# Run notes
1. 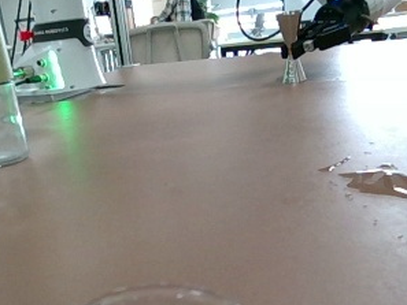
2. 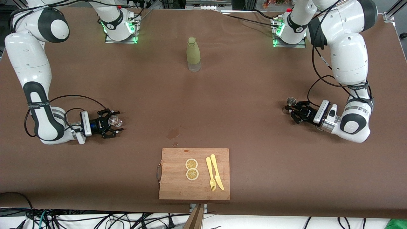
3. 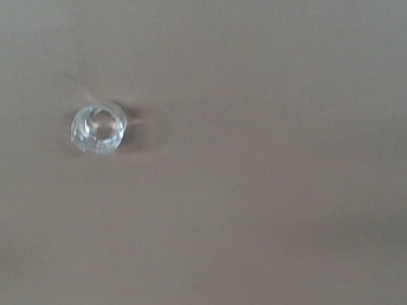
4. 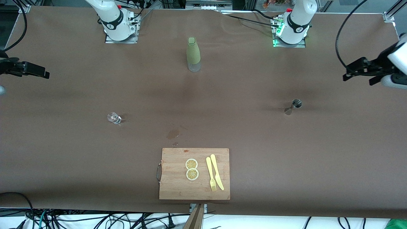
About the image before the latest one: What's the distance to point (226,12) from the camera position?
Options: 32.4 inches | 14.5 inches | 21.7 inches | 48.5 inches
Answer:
21.7 inches
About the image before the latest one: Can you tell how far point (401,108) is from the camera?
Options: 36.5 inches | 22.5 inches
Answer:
22.5 inches
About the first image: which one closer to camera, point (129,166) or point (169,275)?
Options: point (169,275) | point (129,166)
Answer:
point (169,275)
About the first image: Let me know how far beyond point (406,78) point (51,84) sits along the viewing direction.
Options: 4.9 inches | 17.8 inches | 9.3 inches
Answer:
9.3 inches
